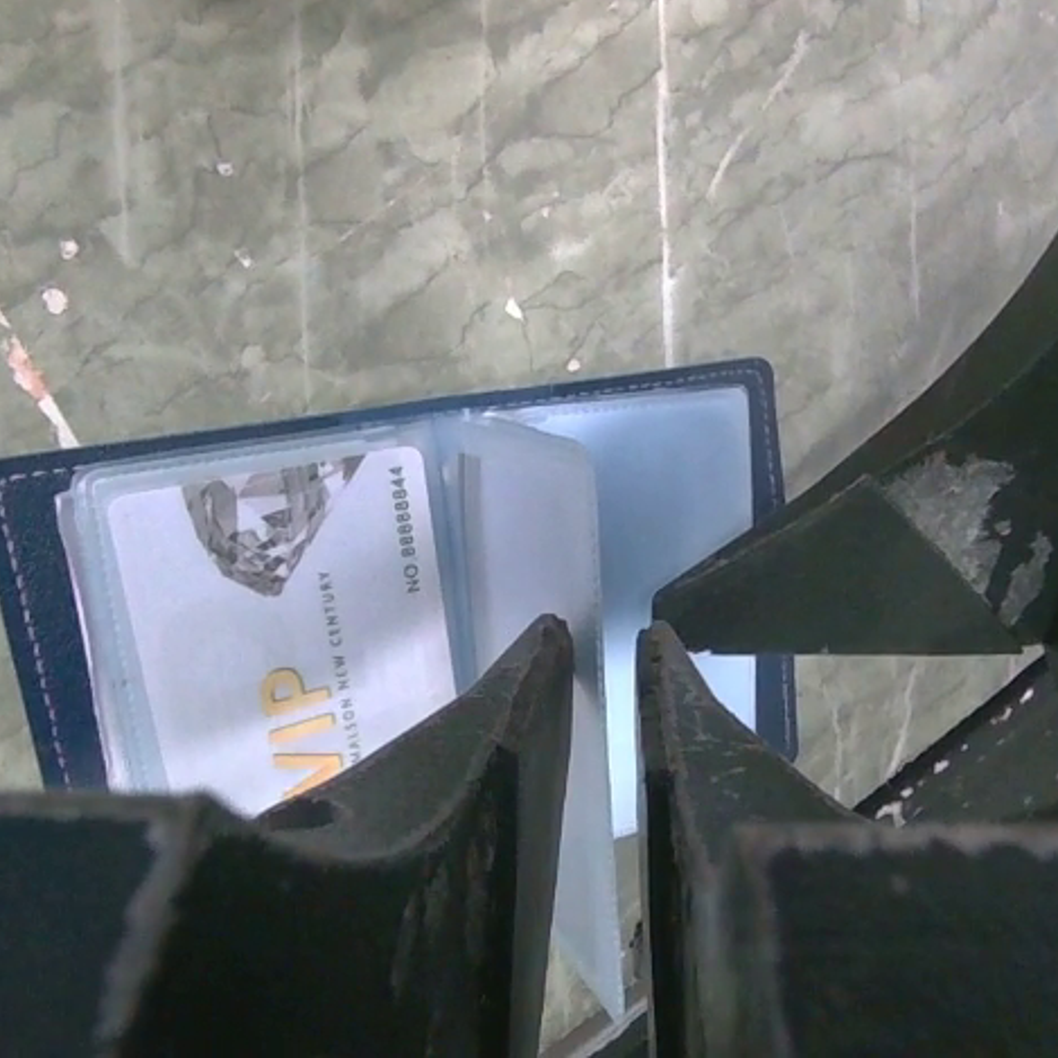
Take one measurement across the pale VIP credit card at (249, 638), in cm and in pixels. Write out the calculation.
Actual span ≈ 5.4 cm
Opposite edges: (135, 665), (441, 593)
Span in the image = √((441 − 135)² + (665 − 593)²) = 314 px
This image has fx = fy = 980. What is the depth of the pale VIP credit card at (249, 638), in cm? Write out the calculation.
Depth = focal length × actual span / span in the image = 980 × 5.4 / 314 = 16.9 cm
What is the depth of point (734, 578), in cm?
17.7
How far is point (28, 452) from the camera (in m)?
0.160
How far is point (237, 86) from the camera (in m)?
0.168
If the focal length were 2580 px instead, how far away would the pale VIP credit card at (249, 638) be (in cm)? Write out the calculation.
Depth = focal length × actual span / span in the image = 2580 × 5.4 / 314 = 44.4 cm
